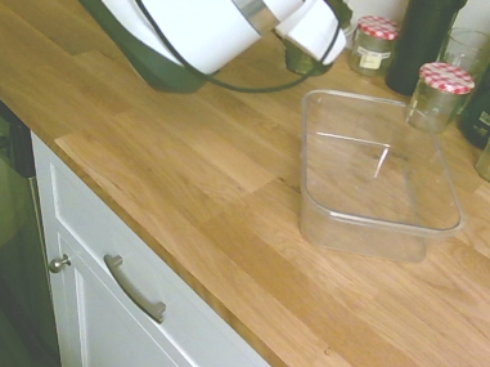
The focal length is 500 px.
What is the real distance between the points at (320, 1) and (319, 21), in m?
0.02
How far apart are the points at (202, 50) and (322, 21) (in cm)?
16.1
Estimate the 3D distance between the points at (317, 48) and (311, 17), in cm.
3.4
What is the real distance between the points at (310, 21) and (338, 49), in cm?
5.6
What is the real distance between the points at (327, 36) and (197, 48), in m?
0.18
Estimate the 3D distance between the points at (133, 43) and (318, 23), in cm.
20.7
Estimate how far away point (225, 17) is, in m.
0.40
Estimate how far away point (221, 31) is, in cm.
41.0
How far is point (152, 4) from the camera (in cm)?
41.7
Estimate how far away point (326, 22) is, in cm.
51.5
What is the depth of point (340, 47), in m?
0.54
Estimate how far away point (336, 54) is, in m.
0.55
